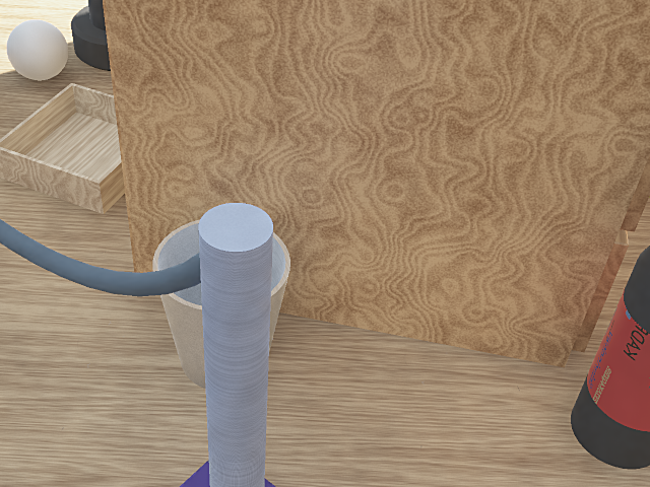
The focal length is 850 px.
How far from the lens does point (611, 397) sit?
0.508m

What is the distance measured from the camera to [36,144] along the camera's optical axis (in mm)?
735

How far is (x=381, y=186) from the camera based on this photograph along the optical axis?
0.520 metres

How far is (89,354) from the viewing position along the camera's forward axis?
575mm

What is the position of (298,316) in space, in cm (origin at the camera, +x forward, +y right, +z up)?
(61.2, -1.9, -5.2)

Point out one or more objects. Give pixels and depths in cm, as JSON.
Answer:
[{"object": "ball", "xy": [37, 50], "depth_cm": 78.2}, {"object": "tray", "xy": [68, 144], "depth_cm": 74.0}]

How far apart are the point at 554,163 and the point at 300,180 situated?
15.2 centimetres

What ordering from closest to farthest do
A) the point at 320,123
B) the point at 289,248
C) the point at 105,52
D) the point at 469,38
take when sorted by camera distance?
the point at 469,38 → the point at 320,123 → the point at 289,248 → the point at 105,52

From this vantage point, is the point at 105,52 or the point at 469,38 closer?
the point at 469,38

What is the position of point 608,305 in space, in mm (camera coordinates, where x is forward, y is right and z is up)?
(644, 213, -47)

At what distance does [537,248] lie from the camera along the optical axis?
1.733 ft

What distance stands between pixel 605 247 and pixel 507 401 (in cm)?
12.5

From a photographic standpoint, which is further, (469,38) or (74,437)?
(74,437)

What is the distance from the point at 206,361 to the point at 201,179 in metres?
0.195

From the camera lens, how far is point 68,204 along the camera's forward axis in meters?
0.688

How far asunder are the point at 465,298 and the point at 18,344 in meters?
0.305

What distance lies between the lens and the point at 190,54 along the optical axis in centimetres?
48.5

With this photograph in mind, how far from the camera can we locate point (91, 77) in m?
0.831
